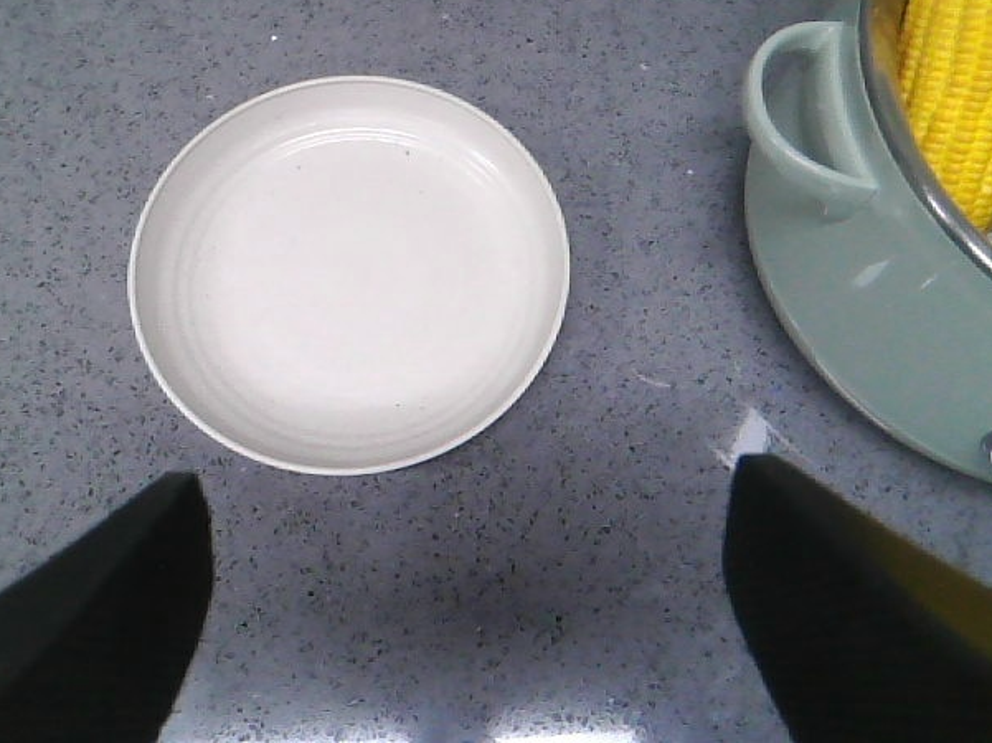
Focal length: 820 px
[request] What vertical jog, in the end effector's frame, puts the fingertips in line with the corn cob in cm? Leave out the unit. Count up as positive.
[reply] +5.6
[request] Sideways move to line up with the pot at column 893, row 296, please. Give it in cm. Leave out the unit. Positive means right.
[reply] +15.3
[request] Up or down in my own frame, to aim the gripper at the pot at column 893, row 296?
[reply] down
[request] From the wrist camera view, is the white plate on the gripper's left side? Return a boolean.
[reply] true
